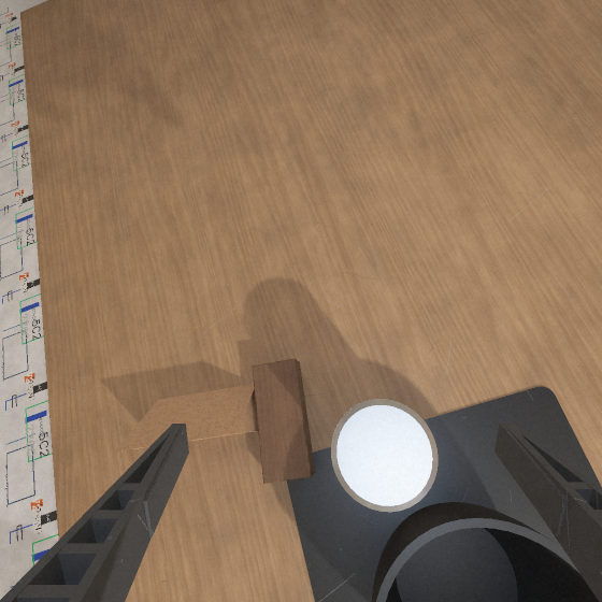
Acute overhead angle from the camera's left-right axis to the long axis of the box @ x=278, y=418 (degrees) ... 82
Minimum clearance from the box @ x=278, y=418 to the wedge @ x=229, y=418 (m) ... 0.006
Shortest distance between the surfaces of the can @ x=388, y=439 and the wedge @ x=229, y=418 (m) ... 0.081
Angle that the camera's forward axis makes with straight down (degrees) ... 20
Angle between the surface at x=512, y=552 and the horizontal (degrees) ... 69
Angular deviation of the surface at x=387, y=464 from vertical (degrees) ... 90
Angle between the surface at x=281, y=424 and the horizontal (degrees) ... 0
